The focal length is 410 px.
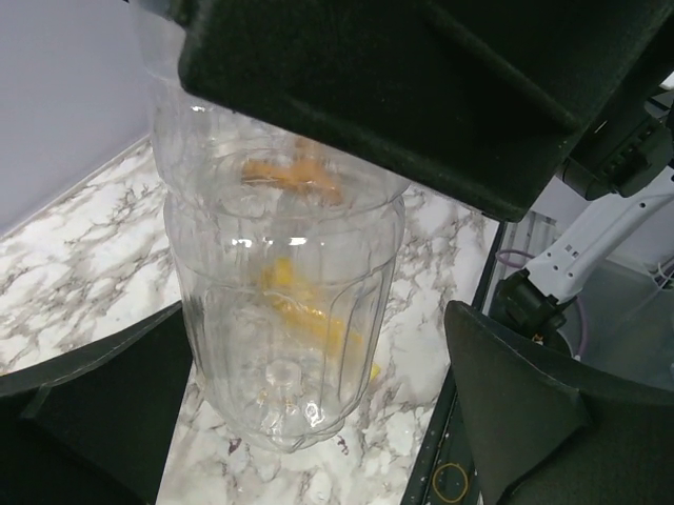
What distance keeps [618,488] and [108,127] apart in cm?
90.1

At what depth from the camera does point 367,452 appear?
0.520 meters

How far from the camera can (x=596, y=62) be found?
8.3cm

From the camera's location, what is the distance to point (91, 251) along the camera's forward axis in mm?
656

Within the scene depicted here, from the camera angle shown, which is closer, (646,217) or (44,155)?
(646,217)

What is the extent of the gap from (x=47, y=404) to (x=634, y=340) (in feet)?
2.675

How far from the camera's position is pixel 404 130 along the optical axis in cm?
7.1

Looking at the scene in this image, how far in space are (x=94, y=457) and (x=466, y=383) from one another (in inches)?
3.79

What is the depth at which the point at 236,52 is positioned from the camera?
0.156 ft

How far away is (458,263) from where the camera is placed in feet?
2.419

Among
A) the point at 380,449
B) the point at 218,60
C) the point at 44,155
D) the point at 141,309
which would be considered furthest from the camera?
the point at 44,155

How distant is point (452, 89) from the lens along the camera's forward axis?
7.3 cm

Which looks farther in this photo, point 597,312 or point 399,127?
point 597,312

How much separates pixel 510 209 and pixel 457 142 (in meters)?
0.022

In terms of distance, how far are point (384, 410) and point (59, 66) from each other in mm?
715

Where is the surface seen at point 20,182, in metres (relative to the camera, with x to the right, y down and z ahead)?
(-0.516, -0.121, 0.658)

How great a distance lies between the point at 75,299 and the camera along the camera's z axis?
60.1 cm

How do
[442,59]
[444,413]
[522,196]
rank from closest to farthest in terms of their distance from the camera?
[442,59] → [522,196] → [444,413]

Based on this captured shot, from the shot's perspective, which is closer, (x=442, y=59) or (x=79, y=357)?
(x=442, y=59)

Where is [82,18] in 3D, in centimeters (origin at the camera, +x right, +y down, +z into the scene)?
(-40.5, -37.6, 64.1)

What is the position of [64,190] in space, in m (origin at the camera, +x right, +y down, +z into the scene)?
(-0.492, -0.119, 0.729)

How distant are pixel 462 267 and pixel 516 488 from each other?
26.15 inches

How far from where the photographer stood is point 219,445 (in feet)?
1.652
